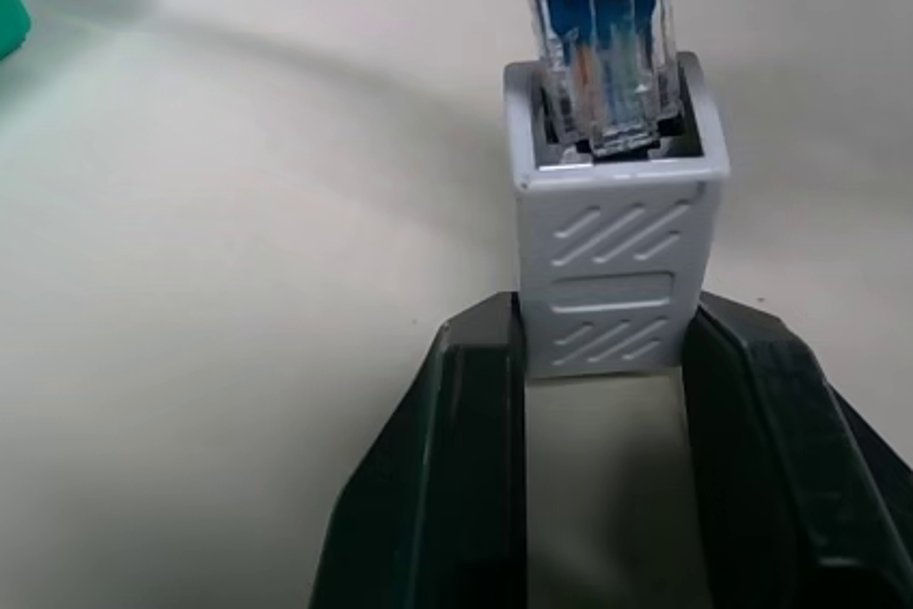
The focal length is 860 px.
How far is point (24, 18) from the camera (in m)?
0.17
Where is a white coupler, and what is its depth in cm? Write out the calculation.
Pixel: (611, 242)
Opposite edges: (517, 222), (717, 208)
Apparent span = √((717 - 517)² + (222 - 208)²) = 200 px
Real span ≈ 1.9 cm
Depth = focal length · real span / apparent span = 860 · 1.9 / 200 = 8.2 cm
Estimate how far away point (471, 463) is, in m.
0.07
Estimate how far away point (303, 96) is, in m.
0.15
